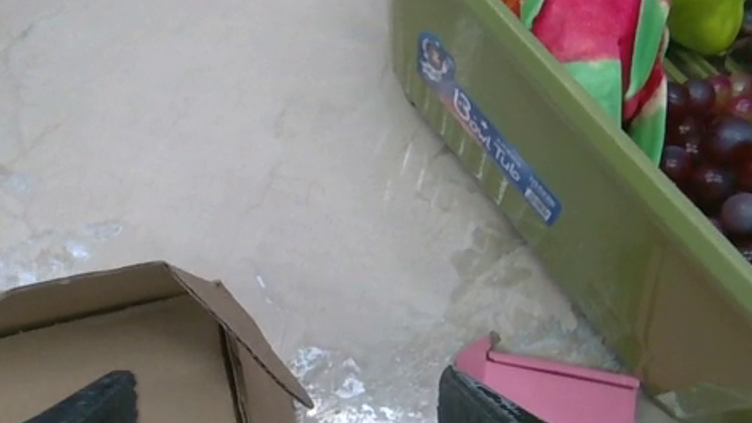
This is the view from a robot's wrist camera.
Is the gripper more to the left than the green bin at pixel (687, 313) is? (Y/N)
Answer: Y
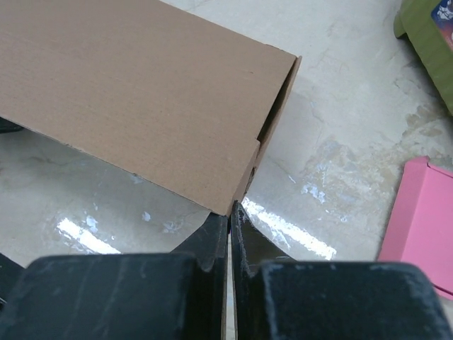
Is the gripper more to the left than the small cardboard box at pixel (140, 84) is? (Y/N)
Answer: N
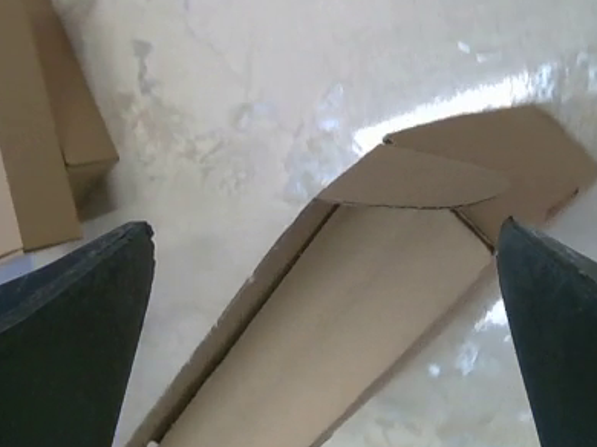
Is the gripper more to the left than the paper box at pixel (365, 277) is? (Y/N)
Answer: Y
